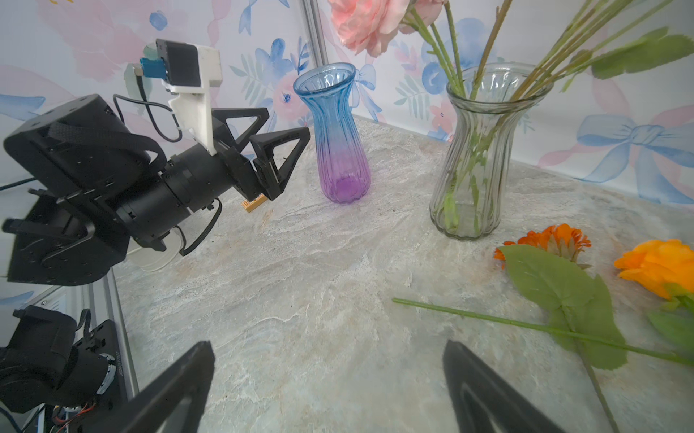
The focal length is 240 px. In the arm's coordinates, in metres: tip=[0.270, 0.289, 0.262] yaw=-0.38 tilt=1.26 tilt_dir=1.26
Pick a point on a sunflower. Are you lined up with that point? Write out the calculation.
Sunflower: pixel (556, 240)
Spot straight below the gripper: below the image
Error right in the image ≈ 0.245 m
Error up in the image ≈ 0.166 m
Image right, in the arm's axes = (cos(yaw), sin(yaw)) = (cos(-0.38), sin(-0.38)) = (0.929, -0.371)
Image up, in the arm's axes = (-sin(yaw), cos(yaw)) = (0.371, 0.929)
Move = error right · image right + error up · image up = 0.245 · (0.929, -0.371) + 0.166 · (0.371, 0.929) = (0.289, 0.063) m
Target = tip + move = (0.270, 0.289) + (0.289, 0.063) = (0.559, 0.352) m
Length of the move = √(0.289² + 0.063²) = 0.296 m
Lined up (within 0.02 m)? 0.296 ≥ 0.02, so no
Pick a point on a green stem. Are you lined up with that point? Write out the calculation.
Green stem: pixel (488, 318)
Spot straight below the gripper: below the image
Error right in the image ≈ 0.154 m
Error up in the image ≈ 0.107 m
Image right, in the arm's axes = (cos(yaw), sin(yaw)) = (cos(-0.38), sin(-0.38)) = (0.929, -0.371)
Image up, in the arm's axes = (-sin(yaw), cos(yaw)) = (0.371, 0.929)
Move = error right · image right + error up · image up = 0.154 · (0.929, -0.371) + 0.107 · (0.371, 0.929) = (0.183, 0.042) m
Target = tip + move = (0.270, 0.289) + (0.183, 0.042) = (0.453, 0.331) m
Length of the move = √(0.183² + 0.042²) = 0.188 m
Lined up (within 0.02 m)? 0.188 ≥ 0.02, so no
